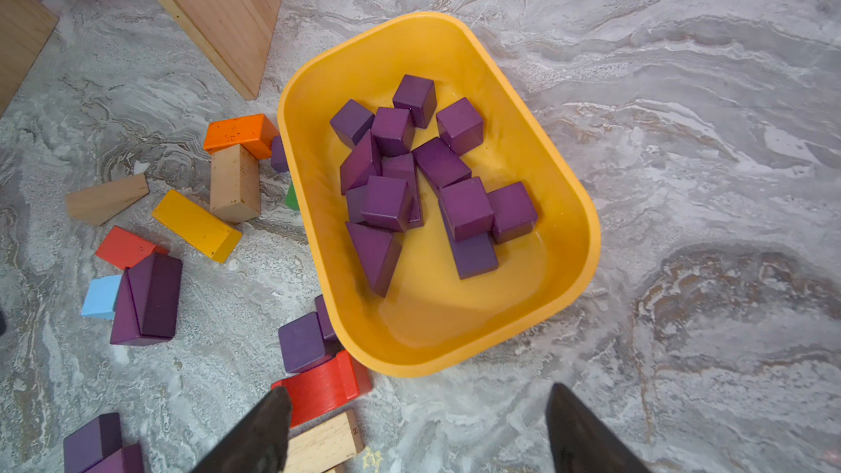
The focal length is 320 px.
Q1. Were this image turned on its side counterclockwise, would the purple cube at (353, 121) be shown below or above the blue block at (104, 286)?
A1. above

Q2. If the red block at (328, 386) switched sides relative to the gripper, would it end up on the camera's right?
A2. yes

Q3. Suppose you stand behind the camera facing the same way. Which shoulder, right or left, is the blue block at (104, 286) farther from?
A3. right

